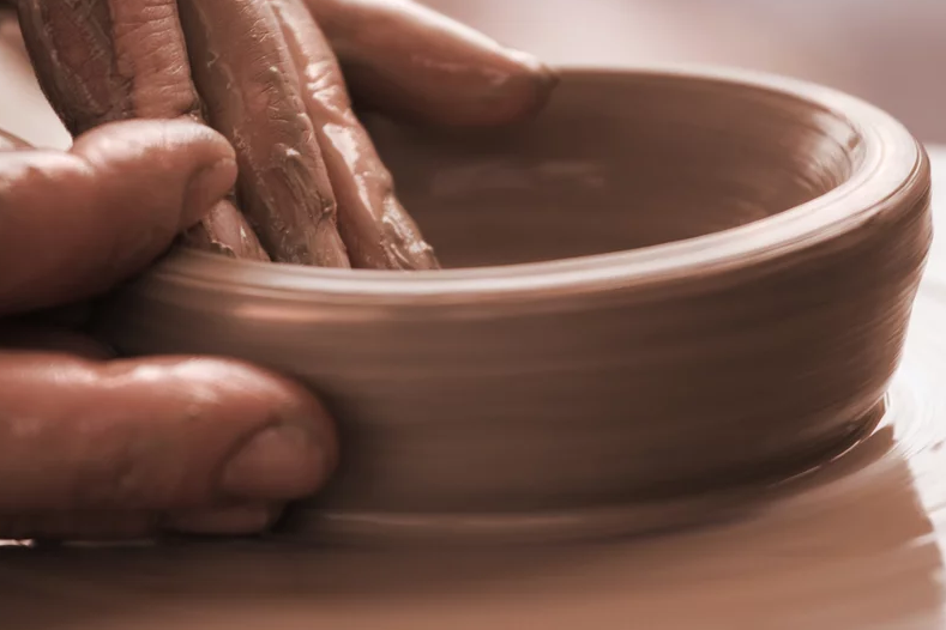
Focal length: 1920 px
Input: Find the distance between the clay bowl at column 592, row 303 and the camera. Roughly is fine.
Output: ~24 centimetres
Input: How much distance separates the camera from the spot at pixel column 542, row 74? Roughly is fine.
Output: ~36 centimetres
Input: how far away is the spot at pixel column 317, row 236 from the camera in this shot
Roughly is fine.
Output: ~31 centimetres
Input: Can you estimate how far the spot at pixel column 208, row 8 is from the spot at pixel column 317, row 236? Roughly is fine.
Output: ~4 centimetres
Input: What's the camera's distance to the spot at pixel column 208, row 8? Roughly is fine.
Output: ~31 centimetres
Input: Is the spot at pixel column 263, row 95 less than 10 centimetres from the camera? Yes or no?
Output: No
